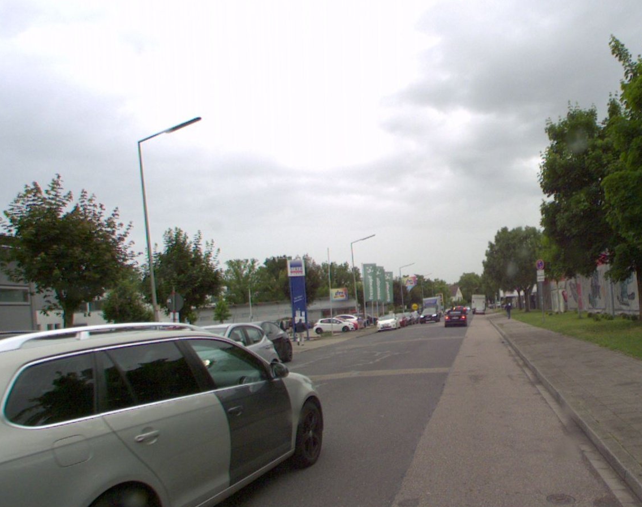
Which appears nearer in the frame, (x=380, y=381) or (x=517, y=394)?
(x=517, y=394)

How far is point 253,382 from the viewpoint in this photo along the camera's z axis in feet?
14.9

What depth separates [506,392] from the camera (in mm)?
8766

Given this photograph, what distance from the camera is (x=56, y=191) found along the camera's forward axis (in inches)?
795

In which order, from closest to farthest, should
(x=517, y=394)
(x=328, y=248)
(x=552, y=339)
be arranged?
(x=517, y=394), (x=552, y=339), (x=328, y=248)

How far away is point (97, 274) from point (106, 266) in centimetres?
38

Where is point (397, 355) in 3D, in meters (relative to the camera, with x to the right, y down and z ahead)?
(2.65, 3.32, 18.04)

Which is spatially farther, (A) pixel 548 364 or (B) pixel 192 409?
(A) pixel 548 364

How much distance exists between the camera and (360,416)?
7598mm

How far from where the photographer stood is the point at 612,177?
38.9 ft

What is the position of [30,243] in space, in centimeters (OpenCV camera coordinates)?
(-849, -18, 1986)

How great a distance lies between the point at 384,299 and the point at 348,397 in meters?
52.9

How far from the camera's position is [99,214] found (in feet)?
71.9

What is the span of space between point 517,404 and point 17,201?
56.8ft

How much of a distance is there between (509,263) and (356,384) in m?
52.9

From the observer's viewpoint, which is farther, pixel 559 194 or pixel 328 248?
pixel 328 248

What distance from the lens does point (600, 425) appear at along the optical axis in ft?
18.1

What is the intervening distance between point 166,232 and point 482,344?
58.2 feet

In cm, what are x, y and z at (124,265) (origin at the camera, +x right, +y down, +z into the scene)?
(-657, 51, 2197)

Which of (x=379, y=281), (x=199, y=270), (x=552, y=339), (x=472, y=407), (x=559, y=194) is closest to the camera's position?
(x=472, y=407)

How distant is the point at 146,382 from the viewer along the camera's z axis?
3.73 metres

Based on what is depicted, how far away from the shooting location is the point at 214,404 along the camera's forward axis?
4053 millimetres

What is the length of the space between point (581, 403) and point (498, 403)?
1353 mm
